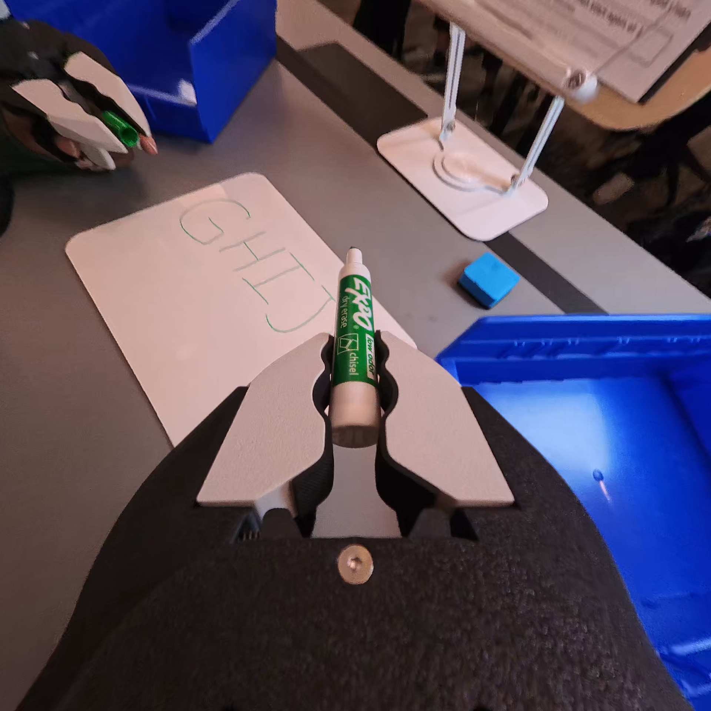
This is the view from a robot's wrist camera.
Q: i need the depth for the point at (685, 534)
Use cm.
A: 26.0
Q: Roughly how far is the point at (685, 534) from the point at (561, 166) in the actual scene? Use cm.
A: 217.6
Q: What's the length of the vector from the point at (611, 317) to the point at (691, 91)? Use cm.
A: 17.2
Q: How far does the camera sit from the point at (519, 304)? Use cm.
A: 34.7
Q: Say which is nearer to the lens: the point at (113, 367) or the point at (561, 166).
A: point at (113, 367)
